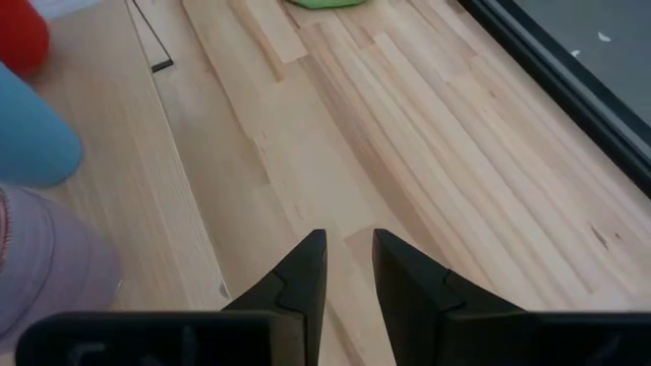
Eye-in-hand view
> Compute the lateral displacement of the red mug at [23, 26] from the center of the fingertips. Roughly is fine. Reply in plain English.
The horizontal offset in the image from the tool tip to the red mug at [23, 26] is 10 in to the left.
> Would the hand remain short of the red mug at [23, 26] following a 16 in forward move along its axis? Return a boolean.
False
> How far do you have to raise or lower the gripper, in its own frame, to point straight at the red mug at [23, 26]? Roughly is fine. Reply in plain English.
The up/down move of the end effector in its own frame that lines it up with the red mug at [23, 26] is 3 in up.
